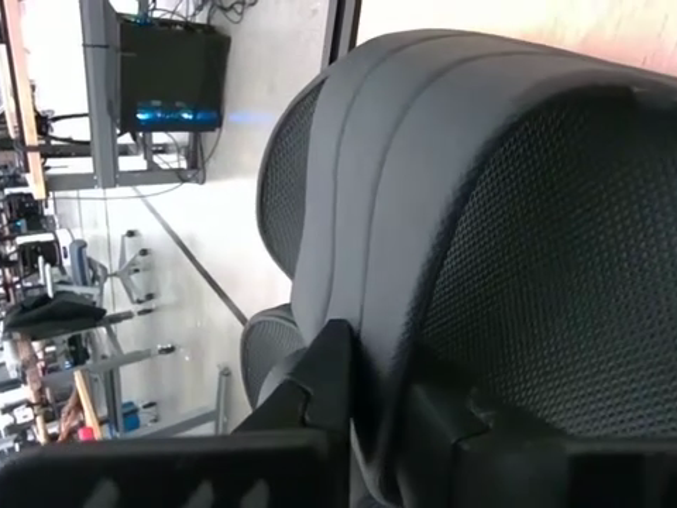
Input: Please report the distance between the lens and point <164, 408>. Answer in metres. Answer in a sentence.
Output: The camera sees point <164, 408> at a depth of 4.047 metres.
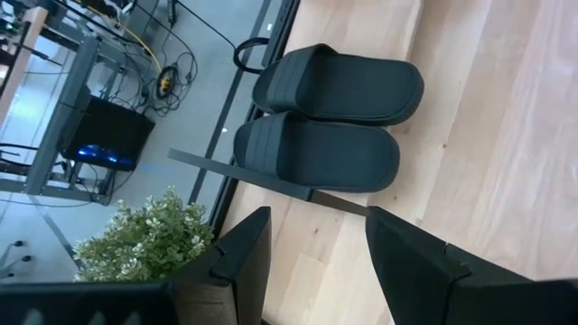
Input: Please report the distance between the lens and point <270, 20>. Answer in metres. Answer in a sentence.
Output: The camera sees point <270, 20> at a depth of 1.852 metres.
